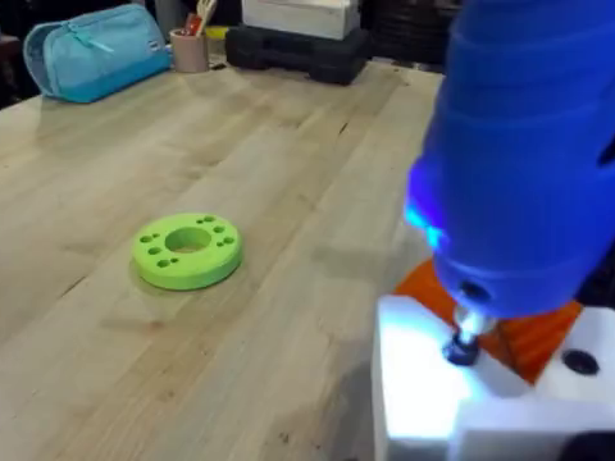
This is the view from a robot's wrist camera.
1. How far should the jaws open to grab the pen cup at pixel <190, 53>? Tell me briefly.
About 0.053 m, judging by the image.
2. Depth estimate for the teal pouch, please. Tell me briefly.
Maybe 0.656 m.
3. Estimate depth: the pen cup at pixel <190, 53>. Tell me briefly.
Somewhere near 0.780 m.
